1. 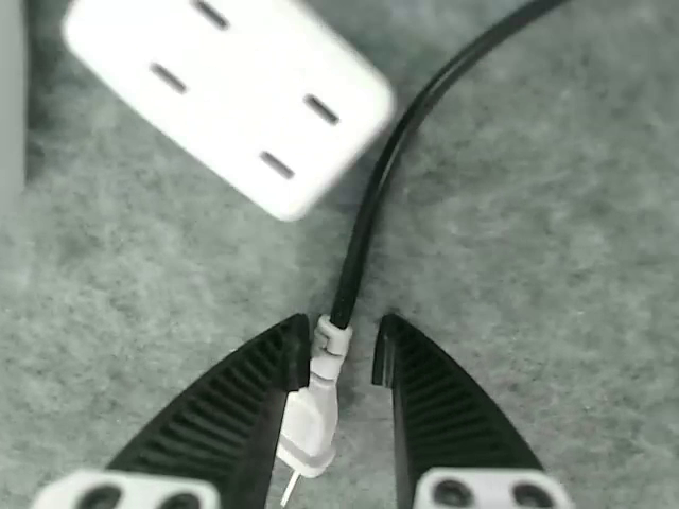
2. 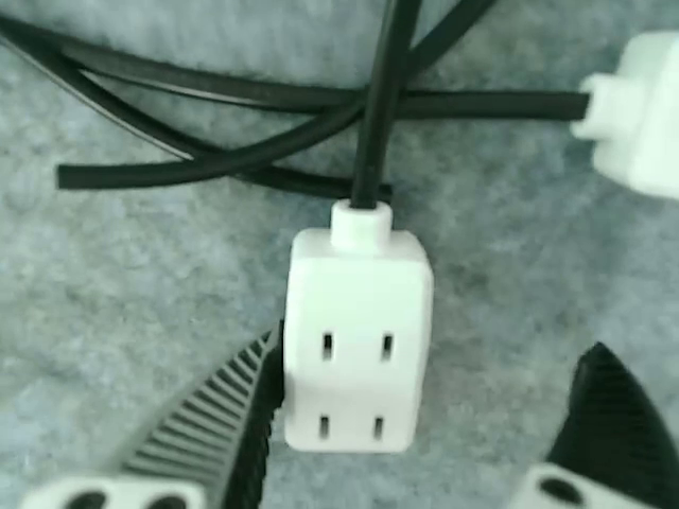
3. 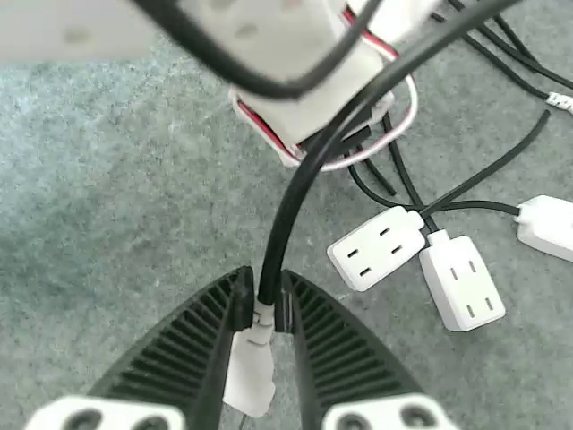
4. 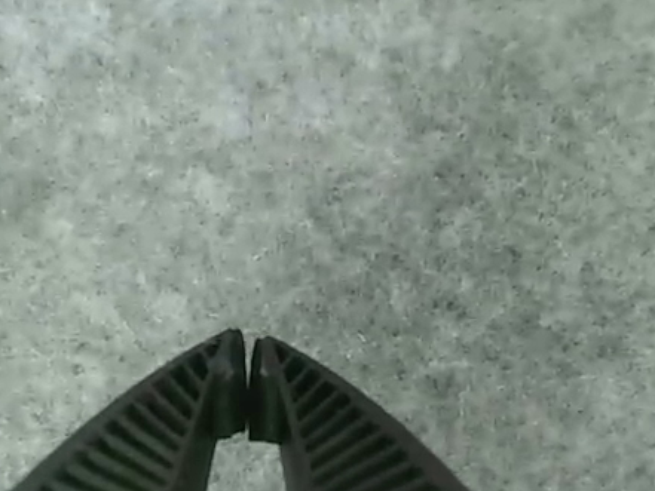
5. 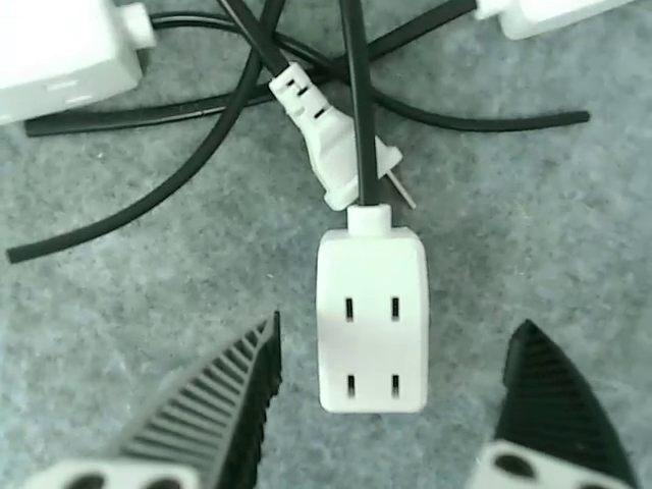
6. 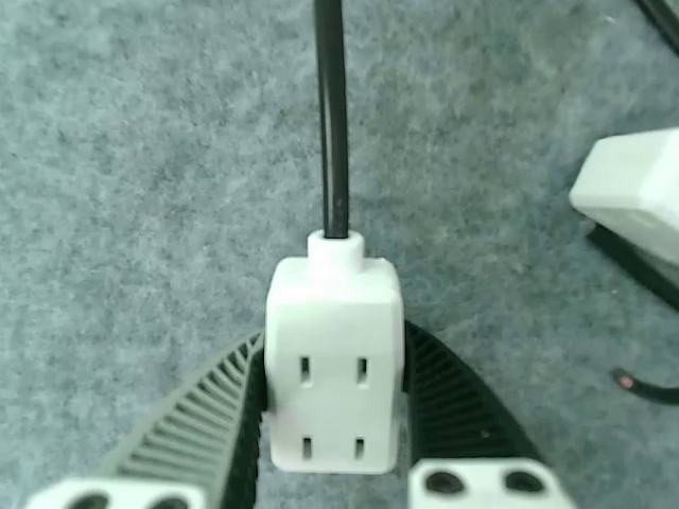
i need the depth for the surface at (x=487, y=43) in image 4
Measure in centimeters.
16.5 centimeters
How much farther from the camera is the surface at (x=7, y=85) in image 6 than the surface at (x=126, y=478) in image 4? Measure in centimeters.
4.1 centimeters
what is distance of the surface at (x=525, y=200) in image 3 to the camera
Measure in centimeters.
25.9 centimeters
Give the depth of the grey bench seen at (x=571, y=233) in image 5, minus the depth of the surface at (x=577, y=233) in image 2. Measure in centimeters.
3.0 centimeters
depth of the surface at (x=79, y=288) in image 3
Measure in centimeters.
21.8 centimeters
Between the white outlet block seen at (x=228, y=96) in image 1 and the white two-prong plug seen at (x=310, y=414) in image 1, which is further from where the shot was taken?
The white two-prong plug
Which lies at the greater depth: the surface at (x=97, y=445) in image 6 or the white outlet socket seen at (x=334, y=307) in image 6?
The surface at (x=97, y=445) in image 6
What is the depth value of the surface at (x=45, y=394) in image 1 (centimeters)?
13.6 centimeters
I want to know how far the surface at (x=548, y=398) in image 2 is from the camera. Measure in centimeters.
13.0 centimeters
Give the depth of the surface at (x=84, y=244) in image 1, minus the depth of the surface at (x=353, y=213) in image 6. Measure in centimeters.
-2.5 centimeters
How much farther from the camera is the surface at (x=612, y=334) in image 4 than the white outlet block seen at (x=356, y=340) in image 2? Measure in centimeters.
7.0 centimeters
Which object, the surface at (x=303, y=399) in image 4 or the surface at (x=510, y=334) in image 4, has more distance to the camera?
The surface at (x=510, y=334) in image 4
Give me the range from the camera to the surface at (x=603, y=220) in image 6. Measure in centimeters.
13.8 centimeters
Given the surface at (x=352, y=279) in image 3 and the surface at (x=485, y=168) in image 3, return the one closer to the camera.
The surface at (x=352, y=279) in image 3
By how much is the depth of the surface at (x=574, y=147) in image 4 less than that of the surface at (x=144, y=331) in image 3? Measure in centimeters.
5.4 centimeters
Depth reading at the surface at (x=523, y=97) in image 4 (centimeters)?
16.5 centimeters
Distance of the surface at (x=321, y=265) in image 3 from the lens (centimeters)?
23.6 centimeters
